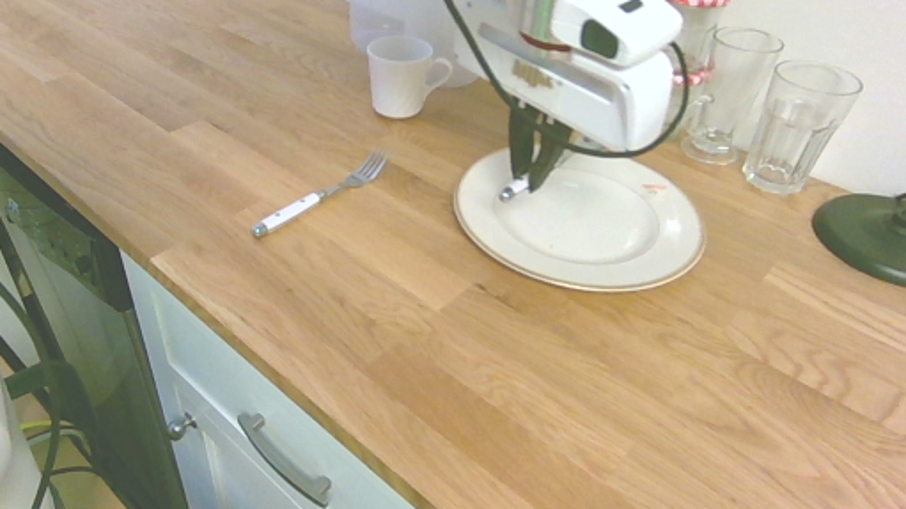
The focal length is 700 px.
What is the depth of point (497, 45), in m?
0.590
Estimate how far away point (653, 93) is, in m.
0.503
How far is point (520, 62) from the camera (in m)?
0.578
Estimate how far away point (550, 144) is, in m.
0.604
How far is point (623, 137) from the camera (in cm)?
52.8
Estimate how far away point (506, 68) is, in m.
0.594
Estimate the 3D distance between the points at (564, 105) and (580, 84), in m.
0.026
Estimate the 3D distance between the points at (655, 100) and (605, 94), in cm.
3.5
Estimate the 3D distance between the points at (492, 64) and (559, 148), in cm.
9.5
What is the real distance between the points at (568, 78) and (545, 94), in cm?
3.0
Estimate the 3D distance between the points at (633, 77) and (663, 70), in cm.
3.1
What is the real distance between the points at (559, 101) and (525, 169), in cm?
10.3
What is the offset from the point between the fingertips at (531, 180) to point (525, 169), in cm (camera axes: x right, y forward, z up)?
-0.7, -0.7, 0.9
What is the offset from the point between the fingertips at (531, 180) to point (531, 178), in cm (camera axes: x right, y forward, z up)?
-0.4, -1.8, 0.0
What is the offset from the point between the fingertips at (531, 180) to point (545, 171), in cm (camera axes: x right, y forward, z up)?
0.7, -2.6, 0.6
